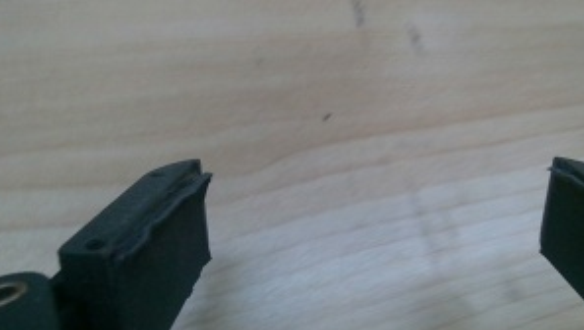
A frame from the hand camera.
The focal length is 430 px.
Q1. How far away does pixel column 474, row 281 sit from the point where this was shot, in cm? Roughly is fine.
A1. 13 centimeters

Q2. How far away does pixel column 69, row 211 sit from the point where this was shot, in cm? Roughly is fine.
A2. 13 centimeters

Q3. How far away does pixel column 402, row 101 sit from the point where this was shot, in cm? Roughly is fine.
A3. 16 centimeters

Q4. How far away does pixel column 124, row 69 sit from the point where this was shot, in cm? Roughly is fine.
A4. 16 centimeters

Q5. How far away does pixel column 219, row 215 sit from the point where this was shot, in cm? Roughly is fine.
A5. 13 centimeters

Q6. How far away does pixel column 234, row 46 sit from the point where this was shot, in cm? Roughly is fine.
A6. 17 centimeters

